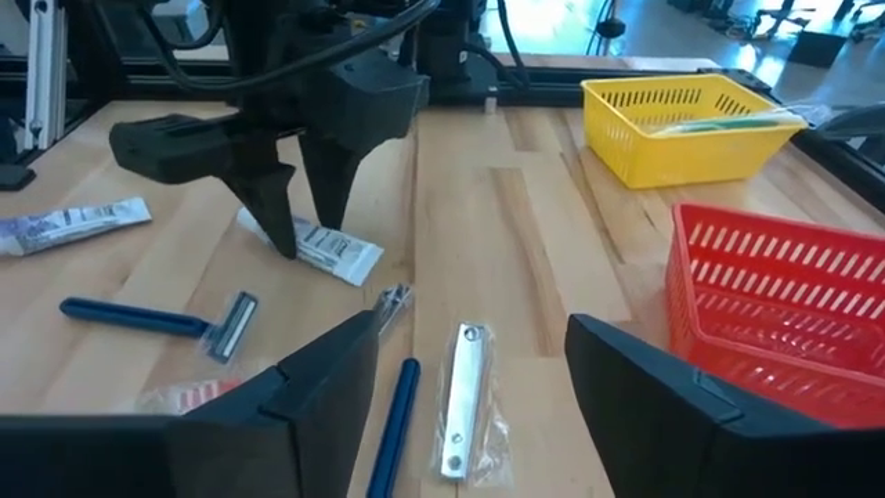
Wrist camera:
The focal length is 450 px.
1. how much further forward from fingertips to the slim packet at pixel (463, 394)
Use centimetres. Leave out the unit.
8.7
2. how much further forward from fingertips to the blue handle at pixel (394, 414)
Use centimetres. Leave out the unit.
7.6
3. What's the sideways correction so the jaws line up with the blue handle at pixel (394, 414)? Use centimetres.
3.2 left
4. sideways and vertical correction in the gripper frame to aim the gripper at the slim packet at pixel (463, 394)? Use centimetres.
0.2 right / 8.9 down
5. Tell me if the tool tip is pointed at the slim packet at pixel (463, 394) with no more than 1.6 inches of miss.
Nope.
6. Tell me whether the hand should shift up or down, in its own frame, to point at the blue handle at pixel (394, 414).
down
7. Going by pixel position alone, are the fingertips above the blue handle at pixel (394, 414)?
Yep.
